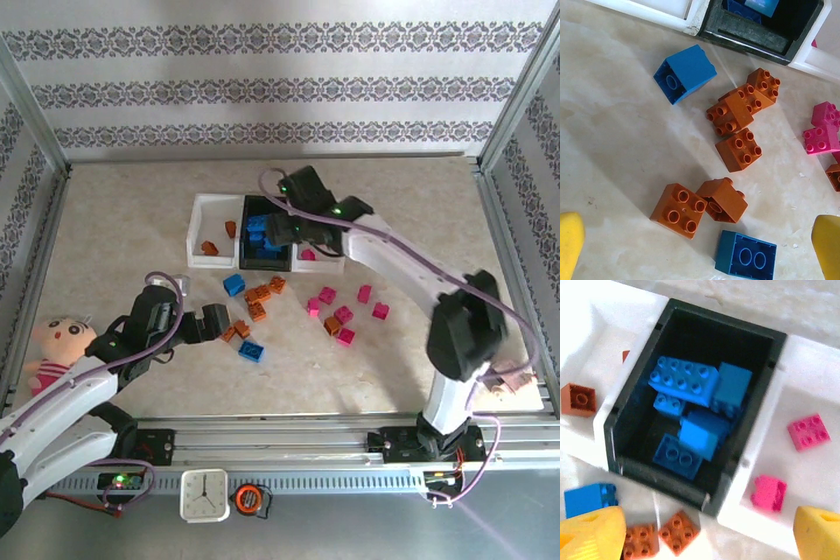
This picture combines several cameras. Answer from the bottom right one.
Query: Is the black bin at (629, 410) within a radius of 34 centimetres around the gripper fingertips? Write 1 for yes and 0 for no.
Result: 1
